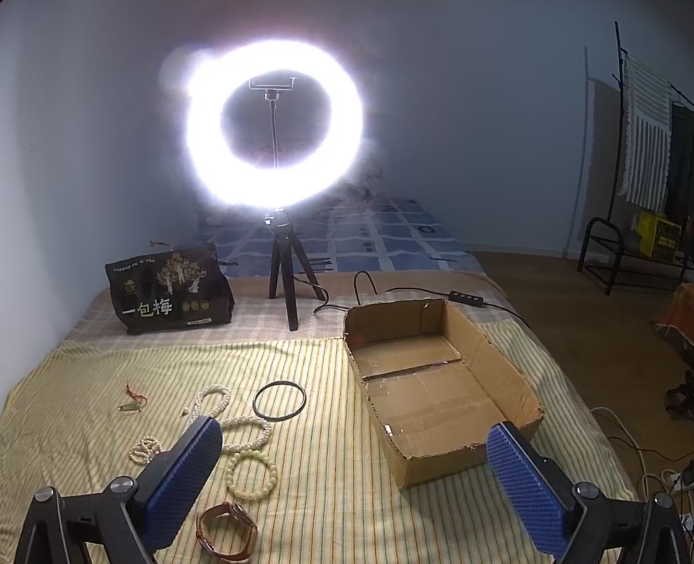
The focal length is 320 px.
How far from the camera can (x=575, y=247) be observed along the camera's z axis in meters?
1.839

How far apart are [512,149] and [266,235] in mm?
1501

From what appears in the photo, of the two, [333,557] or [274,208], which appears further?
[274,208]

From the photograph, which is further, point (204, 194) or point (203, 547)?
point (204, 194)

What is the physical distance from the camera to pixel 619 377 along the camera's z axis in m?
0.803

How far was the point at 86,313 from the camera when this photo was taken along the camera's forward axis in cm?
58.7

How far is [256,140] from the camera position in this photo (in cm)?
45.9

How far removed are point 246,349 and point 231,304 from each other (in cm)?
14.2

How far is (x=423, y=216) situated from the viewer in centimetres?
134.3

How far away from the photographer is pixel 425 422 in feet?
1.090

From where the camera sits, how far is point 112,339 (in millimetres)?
500

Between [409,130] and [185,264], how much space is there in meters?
1.497

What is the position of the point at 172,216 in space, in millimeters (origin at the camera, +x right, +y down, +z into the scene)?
(-653, -265, 1066)

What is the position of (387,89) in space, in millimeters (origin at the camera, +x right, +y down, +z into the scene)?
(213, -1060, 1509)

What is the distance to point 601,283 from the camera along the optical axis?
150.3 centimetres

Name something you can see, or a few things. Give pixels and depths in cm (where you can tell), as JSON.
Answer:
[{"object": "bracelet", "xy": [251, 476]}, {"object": "open cardboard box", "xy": [432, 385], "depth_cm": 38.8}, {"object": "watch", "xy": [227, 531], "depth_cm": 21.5}, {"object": "clothes rack", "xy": [618, 137]}]

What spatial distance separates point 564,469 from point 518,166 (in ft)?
6.083

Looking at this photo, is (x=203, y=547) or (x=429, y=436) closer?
(x=203, y=547)
